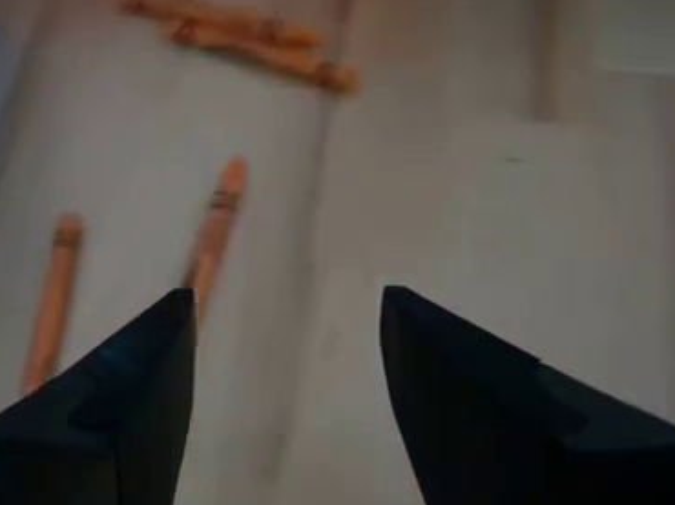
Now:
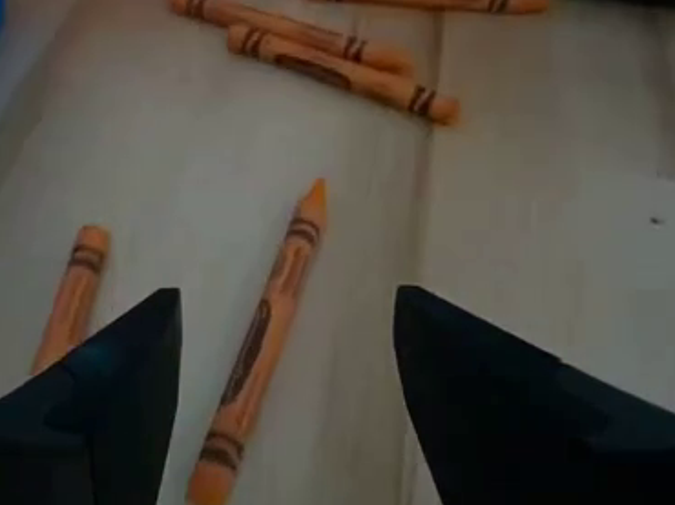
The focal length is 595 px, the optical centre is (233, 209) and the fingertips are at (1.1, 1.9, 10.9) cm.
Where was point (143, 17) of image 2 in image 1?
[96, 18]
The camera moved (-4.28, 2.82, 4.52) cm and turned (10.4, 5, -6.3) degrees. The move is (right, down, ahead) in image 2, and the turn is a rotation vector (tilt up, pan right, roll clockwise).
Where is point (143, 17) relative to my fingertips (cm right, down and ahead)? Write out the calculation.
Same point in image 1: (96, 18)
Lens distortion: small
With the camera's turn undone = (96, 18) rotated by (-10.4, -5, 6.3) degrees = (63, 113)
Shift in y = 113 − 17 = 96 px
Pixels from centre = 113 − 209 = -96 px
Depth = (focal length × move down − pixels from centre × move ahead) / shift = (595 × 2.82 − (-96) × 4.52) / 96 = (1677.9 − (-433.92)) / 96 = 2111.82 / 96 = 22.0 cm
Right of the camera = (x − centre x) × depth / focal length = (143 − 233) × 22.0 / 595 = -3.3 cm
Down from the camera = (y − centre y) × depth / focal length = (17 − 209) × 22.0 / 595 = -7.1 cm
Offset = (right, down, depth) − fingertips = (-3.3, -7.1, 22.0) − (1.1, 1.9, 10.9) = (-4.4, -9.0, 11.1) cm
Between the fingers? no
